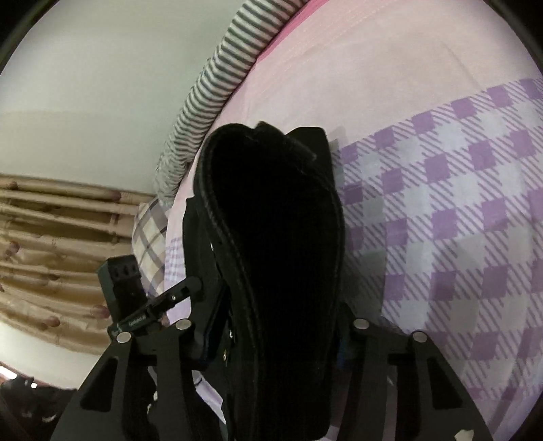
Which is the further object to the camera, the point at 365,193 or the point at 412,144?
the point at 365,193

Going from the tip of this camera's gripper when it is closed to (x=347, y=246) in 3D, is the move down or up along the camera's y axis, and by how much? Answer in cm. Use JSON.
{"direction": "up", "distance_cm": 2.7}

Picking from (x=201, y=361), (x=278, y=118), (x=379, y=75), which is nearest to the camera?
(x=201, y=361)

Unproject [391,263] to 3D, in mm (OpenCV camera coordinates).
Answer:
(59, 16, 88)

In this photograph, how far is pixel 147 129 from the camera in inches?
24.65

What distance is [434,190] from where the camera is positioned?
0.07 m

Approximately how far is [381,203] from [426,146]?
0.04 metres

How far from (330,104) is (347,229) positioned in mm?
97

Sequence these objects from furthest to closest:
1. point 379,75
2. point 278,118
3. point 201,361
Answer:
1. point 278,118
2. point 379,75
3. point 201,361

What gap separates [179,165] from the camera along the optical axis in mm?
534

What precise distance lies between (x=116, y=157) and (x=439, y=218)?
1.12 m

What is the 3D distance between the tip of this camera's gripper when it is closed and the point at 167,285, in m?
0.74

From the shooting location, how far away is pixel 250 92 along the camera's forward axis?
27.6 cm

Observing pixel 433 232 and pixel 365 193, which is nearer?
pixel 433 232

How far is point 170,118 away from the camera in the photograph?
0.59 meters

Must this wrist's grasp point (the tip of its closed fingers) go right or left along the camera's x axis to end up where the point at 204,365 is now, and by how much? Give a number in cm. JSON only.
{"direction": "left", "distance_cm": 2.5}

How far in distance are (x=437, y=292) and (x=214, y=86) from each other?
0.44 meters

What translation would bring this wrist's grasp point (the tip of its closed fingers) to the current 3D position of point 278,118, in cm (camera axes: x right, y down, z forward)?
(0.8, -15.2, 6.7)

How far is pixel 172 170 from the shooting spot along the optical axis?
0.55 m

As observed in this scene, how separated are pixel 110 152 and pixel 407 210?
1076 mm

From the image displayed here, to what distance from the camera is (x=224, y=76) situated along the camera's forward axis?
1.011 feet

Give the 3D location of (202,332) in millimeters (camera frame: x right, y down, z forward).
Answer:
(-26, 40, 71)

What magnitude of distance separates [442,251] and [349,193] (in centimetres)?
6.4

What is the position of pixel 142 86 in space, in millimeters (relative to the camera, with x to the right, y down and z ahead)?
(-379, -428, 428)

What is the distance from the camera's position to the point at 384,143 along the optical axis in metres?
0.10

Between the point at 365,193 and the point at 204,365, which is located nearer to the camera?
the point at 204,365

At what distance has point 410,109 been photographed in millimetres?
81
